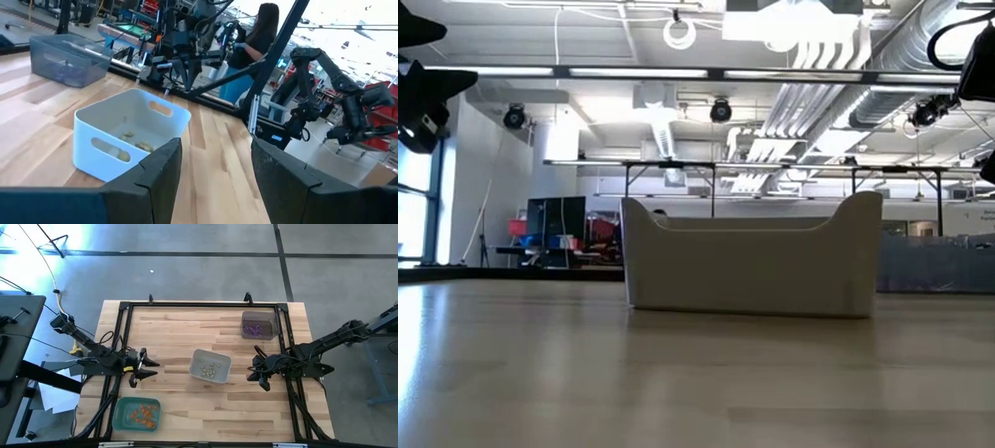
depth reading for the spot at pixel (146, 183) (centimetres): 6.0
depth reading for the spot at pixel (366, 58) (centimetres): 360.6
depth reading for the spot at pixel (47, 118) (centimetres): 36.1
depth reading for the spot at pixel (361, 52) (centimetres): 363.1
depth reading for the spot at pixel (362, 93) (centimetres): 67.9
depth reading for the spot at pixel (234, 126) (centimetres): 69.9
the spot at pixel (19, 83) camera distance (centimetres): 42.4
